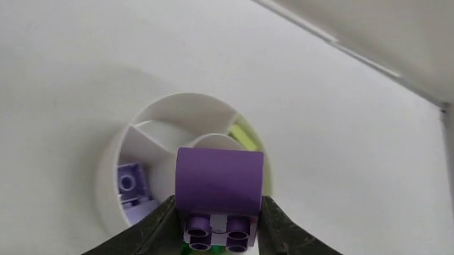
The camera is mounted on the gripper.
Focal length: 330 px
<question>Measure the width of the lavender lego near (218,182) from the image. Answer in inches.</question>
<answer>1.2 inches.</answer>
